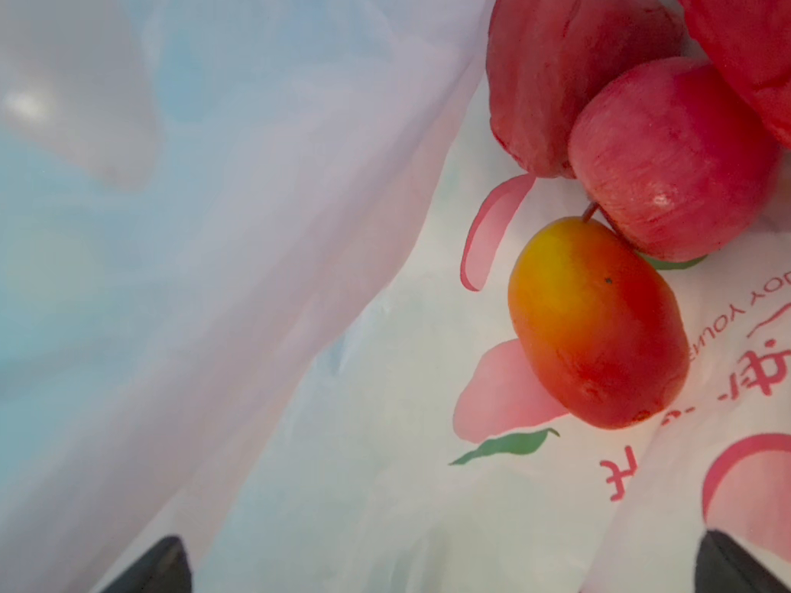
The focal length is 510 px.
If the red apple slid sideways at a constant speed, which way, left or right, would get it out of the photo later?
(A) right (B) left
B
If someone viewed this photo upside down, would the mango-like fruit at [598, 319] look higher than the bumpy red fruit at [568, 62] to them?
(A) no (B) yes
B
